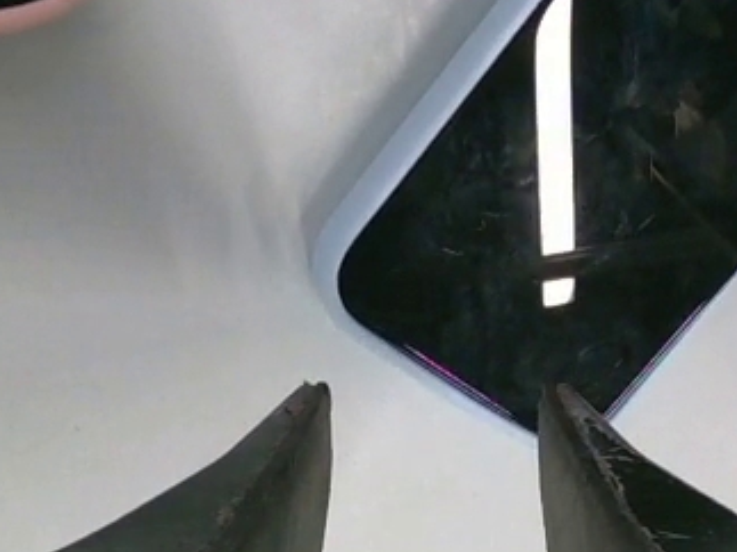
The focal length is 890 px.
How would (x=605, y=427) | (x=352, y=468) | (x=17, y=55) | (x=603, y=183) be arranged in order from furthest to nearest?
(x=352, y=468), (x=603, y=183), (x=17, y=55), (x=605, y=427)

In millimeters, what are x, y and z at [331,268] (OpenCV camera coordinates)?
(-6, -1, 158)

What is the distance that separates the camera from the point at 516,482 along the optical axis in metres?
0.196

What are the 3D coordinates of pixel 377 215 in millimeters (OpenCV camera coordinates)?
(2, -10, 155)

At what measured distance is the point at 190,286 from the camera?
0.162 metres

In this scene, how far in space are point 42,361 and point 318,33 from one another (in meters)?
0.074

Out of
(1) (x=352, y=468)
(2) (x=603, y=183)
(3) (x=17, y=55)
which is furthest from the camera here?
(1) (x=352, y=468)

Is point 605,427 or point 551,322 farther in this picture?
point 551,322

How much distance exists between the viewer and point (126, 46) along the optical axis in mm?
145

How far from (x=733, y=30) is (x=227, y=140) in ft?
0.306

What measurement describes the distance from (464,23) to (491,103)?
1.7 centimetres

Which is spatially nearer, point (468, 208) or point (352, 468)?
point (468, 208)

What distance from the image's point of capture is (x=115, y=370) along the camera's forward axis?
0.163m

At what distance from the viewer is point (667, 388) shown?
0.650 ft

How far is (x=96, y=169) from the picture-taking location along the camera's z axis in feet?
0.494

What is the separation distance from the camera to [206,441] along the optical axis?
0.173 m

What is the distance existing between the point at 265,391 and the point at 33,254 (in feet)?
0.159

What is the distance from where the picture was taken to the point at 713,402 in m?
0.204

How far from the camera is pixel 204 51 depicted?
0.148 metres

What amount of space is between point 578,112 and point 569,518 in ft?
0.262

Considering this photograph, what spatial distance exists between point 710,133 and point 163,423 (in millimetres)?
117

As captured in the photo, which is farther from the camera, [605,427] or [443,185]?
[443,185]

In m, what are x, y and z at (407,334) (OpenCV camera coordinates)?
(0.007, 0.011, 0.164)
